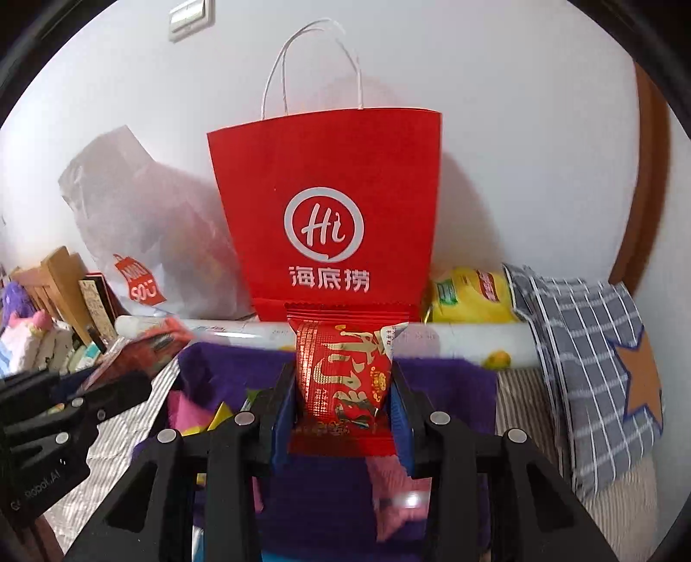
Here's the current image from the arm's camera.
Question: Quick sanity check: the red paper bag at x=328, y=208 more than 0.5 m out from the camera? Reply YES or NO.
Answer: NO

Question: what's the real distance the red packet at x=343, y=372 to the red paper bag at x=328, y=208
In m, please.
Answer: 0.190

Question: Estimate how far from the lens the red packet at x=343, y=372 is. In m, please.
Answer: 0.099

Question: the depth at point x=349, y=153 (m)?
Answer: 0.208

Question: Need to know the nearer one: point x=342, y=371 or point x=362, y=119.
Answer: point x=342, y=371

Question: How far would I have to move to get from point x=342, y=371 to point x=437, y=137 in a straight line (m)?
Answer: 0.197

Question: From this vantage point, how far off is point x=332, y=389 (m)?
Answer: 0.096

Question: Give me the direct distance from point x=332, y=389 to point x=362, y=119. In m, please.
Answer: 0.206

